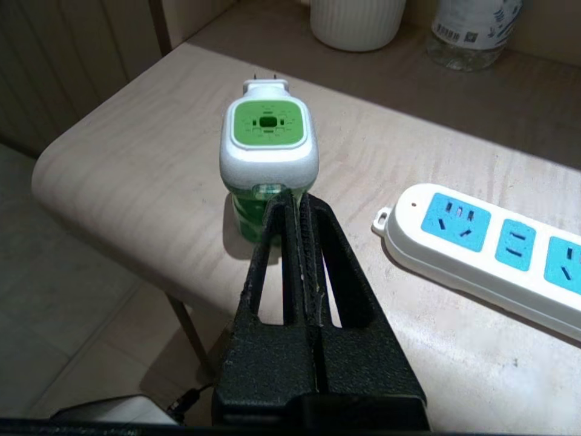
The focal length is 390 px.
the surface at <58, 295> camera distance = 40.7 in
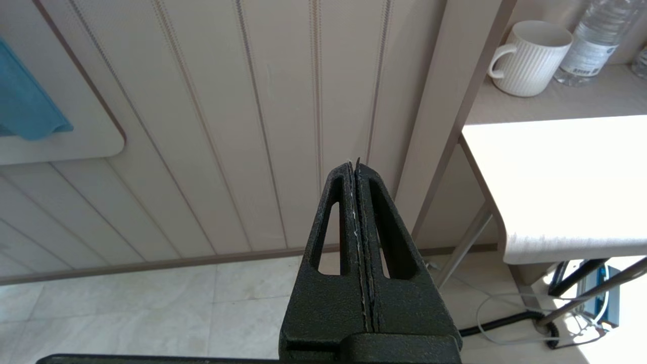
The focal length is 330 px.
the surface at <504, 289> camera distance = 44.7 in
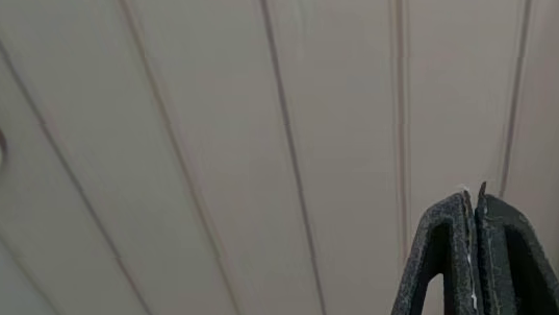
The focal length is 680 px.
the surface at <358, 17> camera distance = 26.5 in
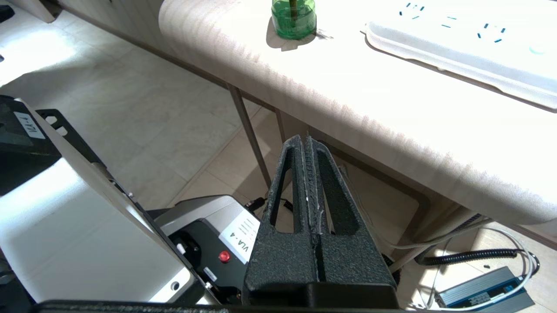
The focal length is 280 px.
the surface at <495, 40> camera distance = 8.2 in
